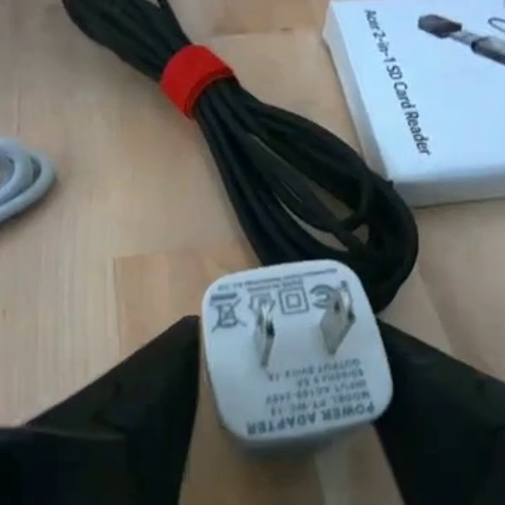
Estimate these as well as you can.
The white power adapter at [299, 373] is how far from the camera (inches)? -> 3.2in
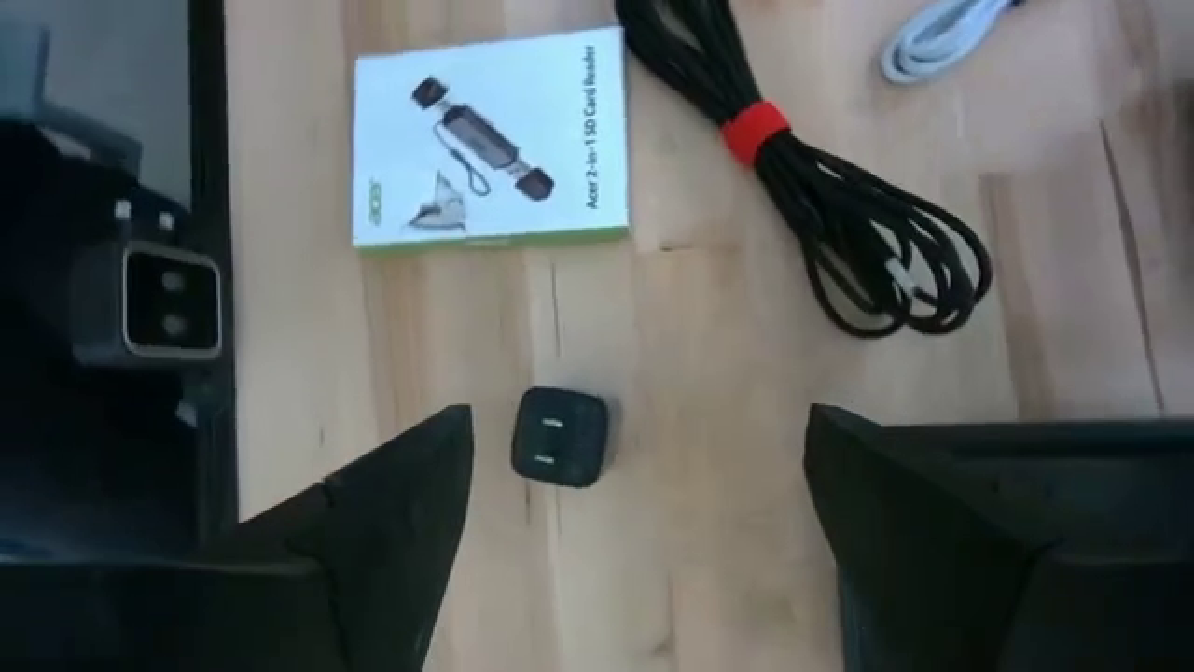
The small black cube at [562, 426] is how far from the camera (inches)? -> 8.1in
